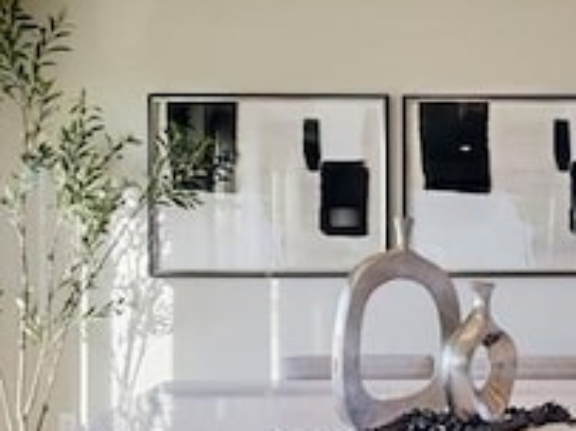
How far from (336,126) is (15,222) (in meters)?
1.30

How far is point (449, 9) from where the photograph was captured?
403 centimetres

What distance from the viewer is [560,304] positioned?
396cm

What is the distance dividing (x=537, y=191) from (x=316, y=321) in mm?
1078

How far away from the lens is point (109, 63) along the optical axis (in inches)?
167

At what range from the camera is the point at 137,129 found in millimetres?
4215

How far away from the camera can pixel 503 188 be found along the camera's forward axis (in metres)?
3.97

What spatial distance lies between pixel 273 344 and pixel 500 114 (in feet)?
4.44

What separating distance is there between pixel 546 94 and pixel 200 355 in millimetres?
1816

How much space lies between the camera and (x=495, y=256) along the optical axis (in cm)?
397

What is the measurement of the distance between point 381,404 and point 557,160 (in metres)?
2.30

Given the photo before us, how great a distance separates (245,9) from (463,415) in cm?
263

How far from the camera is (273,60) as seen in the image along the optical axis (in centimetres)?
414

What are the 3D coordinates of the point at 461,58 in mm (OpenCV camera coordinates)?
(729, -661, 4021)

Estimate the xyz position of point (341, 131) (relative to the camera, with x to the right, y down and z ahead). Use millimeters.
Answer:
(235, -347, 4073)

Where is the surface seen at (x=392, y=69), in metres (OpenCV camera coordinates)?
(0.45, -0.61, 4.06)

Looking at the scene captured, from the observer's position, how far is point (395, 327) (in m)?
4.06

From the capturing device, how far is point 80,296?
13.3ft
